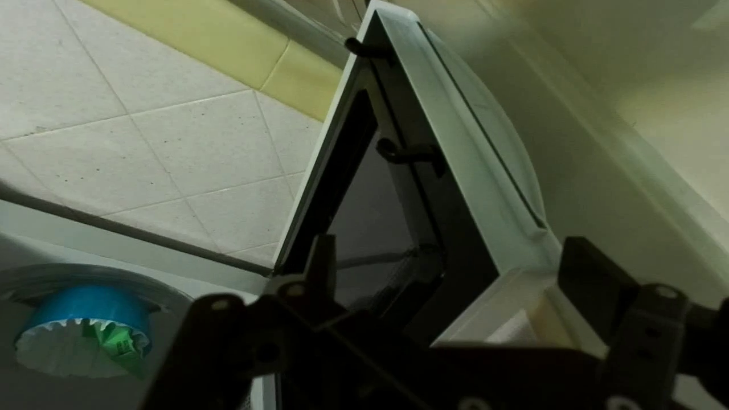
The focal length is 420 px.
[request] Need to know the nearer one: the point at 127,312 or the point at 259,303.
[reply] the point at 259,303
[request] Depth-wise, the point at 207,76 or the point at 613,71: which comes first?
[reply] the point at 207,76
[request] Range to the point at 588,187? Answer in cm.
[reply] about 30.5 centimetres
